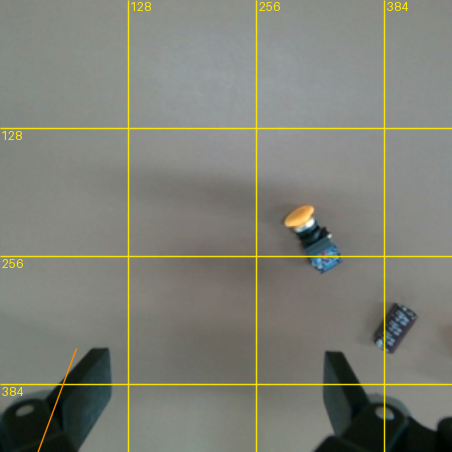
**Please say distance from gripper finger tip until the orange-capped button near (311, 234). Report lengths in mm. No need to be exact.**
292

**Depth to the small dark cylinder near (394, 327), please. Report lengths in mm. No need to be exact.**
473

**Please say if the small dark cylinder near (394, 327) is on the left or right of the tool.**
right

